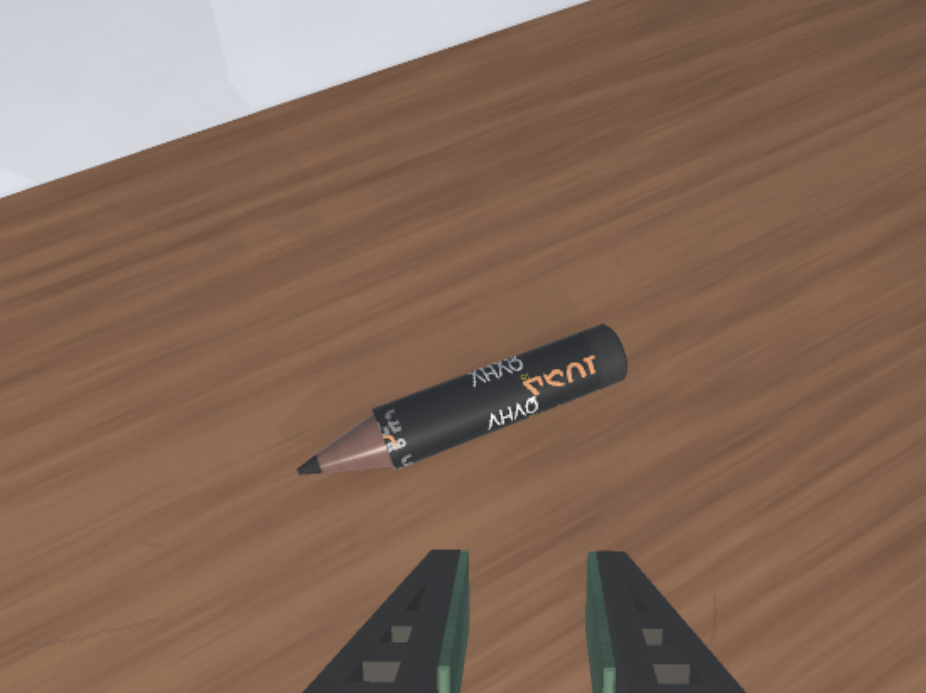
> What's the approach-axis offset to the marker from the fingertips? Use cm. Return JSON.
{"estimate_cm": 7.8}
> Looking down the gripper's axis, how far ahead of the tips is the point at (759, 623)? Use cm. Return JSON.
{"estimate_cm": 6.7}
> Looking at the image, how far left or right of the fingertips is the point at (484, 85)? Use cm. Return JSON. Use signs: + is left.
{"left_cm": 1.5}
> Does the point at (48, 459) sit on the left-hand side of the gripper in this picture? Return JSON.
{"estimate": true}
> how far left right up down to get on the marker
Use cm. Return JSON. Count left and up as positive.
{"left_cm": 1.3, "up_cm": 0.4}
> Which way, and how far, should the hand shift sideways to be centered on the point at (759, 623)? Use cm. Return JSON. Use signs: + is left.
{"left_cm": -6.0}
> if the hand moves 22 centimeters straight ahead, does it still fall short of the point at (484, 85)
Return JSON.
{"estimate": false}
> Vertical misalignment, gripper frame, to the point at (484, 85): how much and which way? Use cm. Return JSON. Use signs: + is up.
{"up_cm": 9.0}
